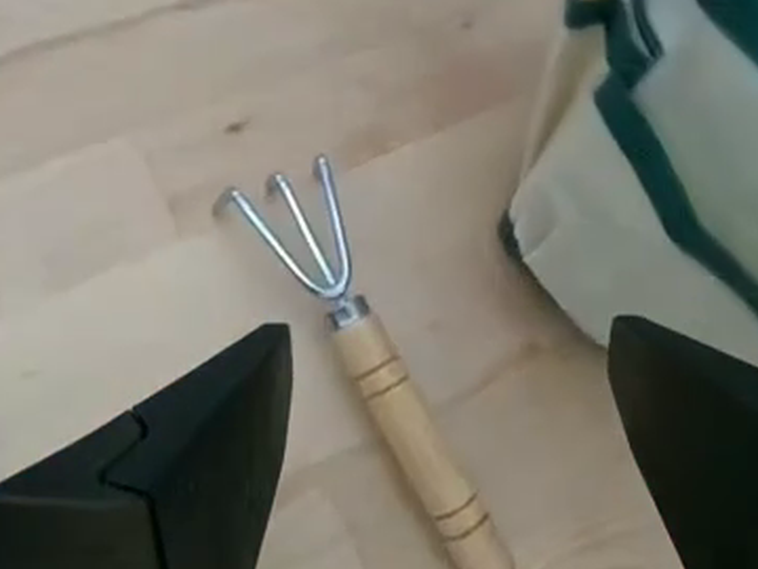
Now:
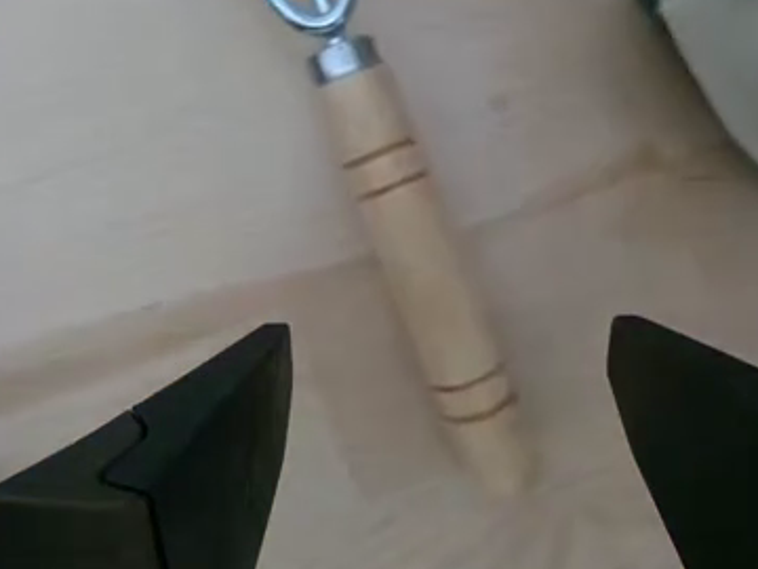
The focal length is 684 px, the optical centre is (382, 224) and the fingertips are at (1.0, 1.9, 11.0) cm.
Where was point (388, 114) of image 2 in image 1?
[381, 343]
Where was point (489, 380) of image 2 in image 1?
[471, 504]
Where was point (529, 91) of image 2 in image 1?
[451, 316]
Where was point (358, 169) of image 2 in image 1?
[366, 379]
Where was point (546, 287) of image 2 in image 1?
[491, 440]
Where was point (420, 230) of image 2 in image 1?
[413, 411]
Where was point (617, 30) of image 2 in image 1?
[498, 272]
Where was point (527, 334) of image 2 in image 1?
[486, 472]
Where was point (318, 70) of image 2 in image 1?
[334, 321]
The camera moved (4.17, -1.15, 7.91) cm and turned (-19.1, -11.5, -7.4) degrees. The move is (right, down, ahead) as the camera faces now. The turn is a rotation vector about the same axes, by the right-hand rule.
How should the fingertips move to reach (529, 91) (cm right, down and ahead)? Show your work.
Match in image 1: (451, 316)
Lens distortion: small
With the camera's turn undone = (451, 316) rotated by (19.1, 11.5, 7.4) degrees = (599, 103)
Disparity in x = 599 - 529 = 70 px
Pixels from centre = 599 - 382 = 217 px
Depth = (focal length * move right - pixels from centre * move ahead) / disparity = (684 * 4.17 - 217 * 7.91) / 70 = (2852.28 - 1716.47) / 70 = 1135.81 / 70 = 16.2 cm
Right of the camera = (x - centre x) * depth / focal length = (529 - 382) * 16.2 / 684 = 3.5 cm
Down from the camera = (y - centre y) * depth / focal length = (91 - 224) * 16.2 / 684 = -3.1 cm
From the fingertips = (right, down, depth) - fingertips = (3.5, -3.1, 16.2) - (1.0, 1.9, 11.0) = (2.5, -5.0, 5.2) cm
Between the fingers? no
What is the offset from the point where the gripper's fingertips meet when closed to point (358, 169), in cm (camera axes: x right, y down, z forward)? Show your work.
Match in image 1: (366, 379)
Lens distortion: small
With the camera's turn undone = (366, 379) rotated by (19.1, 11.5, 7.4) degrees = (499, 154)
Disparity in x = 499 - 358 = 141 px
Pixels from centre = 499 - 382 = 117 px
Depth = (focal length * move right - pixels from centre * move ahead) / disparity = (684 * 4.17 - 117 * 7.91) / 141 = (2852.28 - 925.47) / 141 = 1926.81 / 141 = 13.7 cm
Right of the camera = (x - centre x) * depth / focal length = (358 - 382) * 13.7 / 684 = -0.5 cm
Down from the camera = (y - centre y) * depth / focal length = (169 - 224) * 13.7 / 684 = -1.1 cm
From the fingertips = (right, down, depth) - fingertips = (-0.5, -1.1, 13.7) - (1.0, 1.9, 11.0) = (-1.5, -3.0, 2.7) cm
Between the fingers? no
